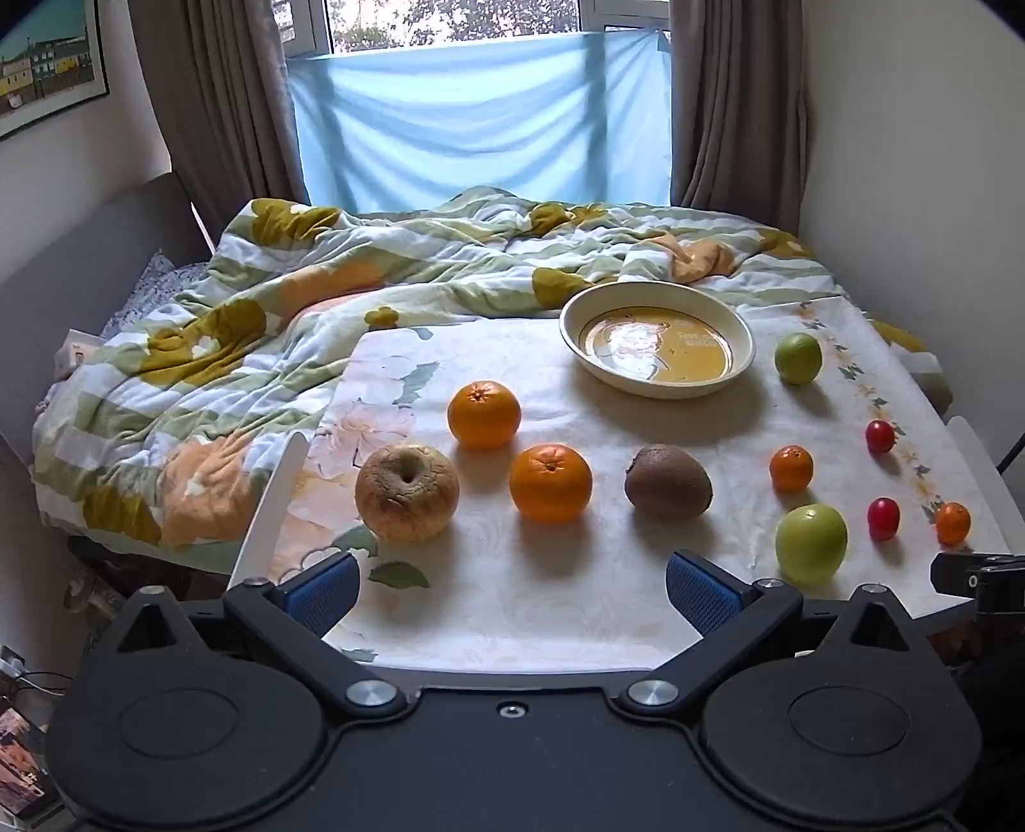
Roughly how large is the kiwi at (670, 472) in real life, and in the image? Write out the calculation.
Actual span: about 5.0 cm
Endpoints: (664, 517), (675, 445)
Span in the image = sqrt((675 - 664)^2 + (517 - 445)^2) = 73 px
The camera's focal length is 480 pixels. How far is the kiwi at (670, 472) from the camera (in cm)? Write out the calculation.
Depth = focal length * actual span / span in the image = 480 * 5.0 / 73 = 32.9 cm
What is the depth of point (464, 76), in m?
1.183
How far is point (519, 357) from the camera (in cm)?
46.6
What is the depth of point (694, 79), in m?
1.036
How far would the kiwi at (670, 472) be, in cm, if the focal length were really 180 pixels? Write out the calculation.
Depth = focal length * actual span / span in the image = 180 * 5.0 / 73 = 12.3 cm
